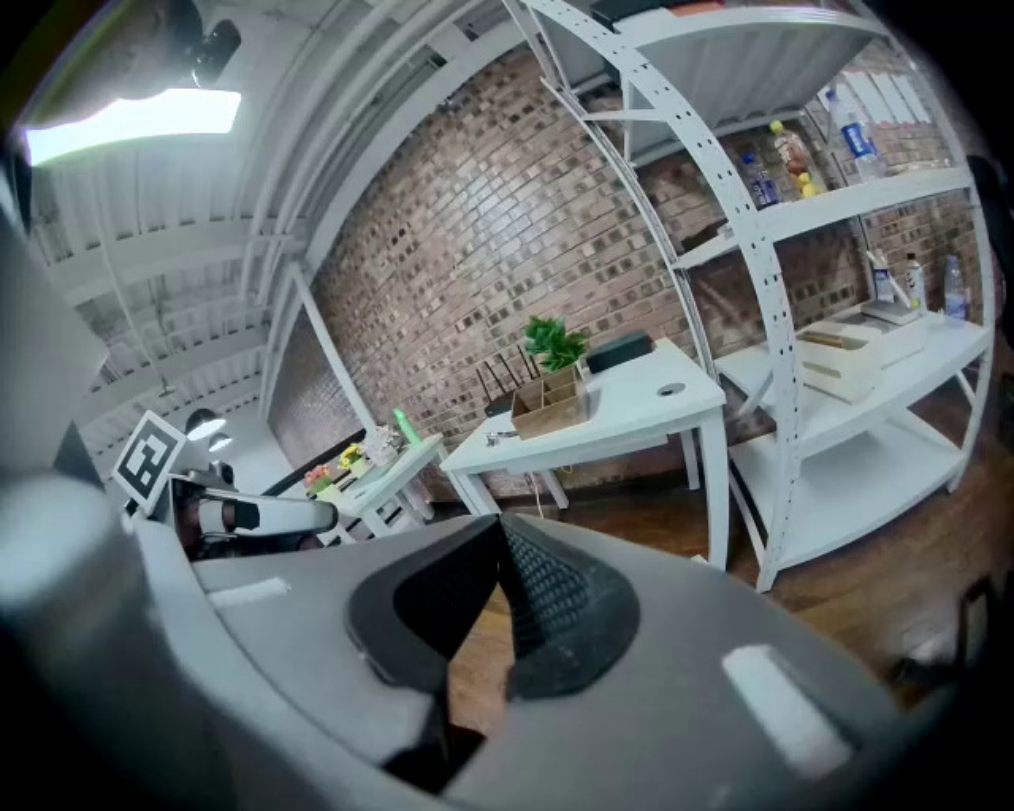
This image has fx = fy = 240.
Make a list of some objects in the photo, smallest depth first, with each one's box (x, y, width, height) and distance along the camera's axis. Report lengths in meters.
wooden compartment box: [512, 366, 77, 74], 0.622 m
green potted plant: [524, 317, 62, 55], 0.753 m
black box: [586, 331, 67, 43], 0.763 m

